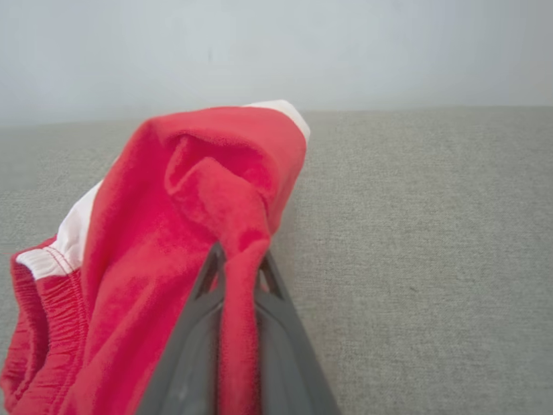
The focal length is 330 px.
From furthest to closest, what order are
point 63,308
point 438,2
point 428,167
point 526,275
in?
point 438,2 > point 428,167 > point 526,275 > point 63,308

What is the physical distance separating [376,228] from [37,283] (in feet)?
0.594

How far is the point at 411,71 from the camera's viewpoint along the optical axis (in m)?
0.422

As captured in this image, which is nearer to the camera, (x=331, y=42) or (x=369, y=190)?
(x=369, y=190)

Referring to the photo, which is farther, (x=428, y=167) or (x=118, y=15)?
(x=118, y=15)

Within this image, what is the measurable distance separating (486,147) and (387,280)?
0.158m

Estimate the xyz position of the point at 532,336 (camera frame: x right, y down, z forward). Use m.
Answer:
(0.127, 0.064, 0.166)

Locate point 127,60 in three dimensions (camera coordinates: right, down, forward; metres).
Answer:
(-0.193, -0.193, 0.415)

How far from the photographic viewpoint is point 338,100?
17.85 inches

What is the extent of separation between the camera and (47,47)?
0.404 metres

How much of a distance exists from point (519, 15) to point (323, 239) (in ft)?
1.225

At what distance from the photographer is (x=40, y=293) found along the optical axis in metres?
0.135

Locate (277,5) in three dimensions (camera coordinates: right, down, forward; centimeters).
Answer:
(0.1, -22.6, 36.8)

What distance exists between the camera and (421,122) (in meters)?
0.287

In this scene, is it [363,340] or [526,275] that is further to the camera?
[526,275]

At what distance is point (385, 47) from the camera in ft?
1.316

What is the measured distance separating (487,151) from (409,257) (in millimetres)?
131

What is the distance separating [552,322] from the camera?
17.2 centimetres

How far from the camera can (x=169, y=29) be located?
0.387 meters

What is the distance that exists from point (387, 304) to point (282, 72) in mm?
341

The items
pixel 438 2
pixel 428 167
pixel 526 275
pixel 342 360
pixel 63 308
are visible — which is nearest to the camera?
pixel 63 308

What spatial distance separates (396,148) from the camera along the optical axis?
0.258 metres

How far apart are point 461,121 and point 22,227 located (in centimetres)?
34.6
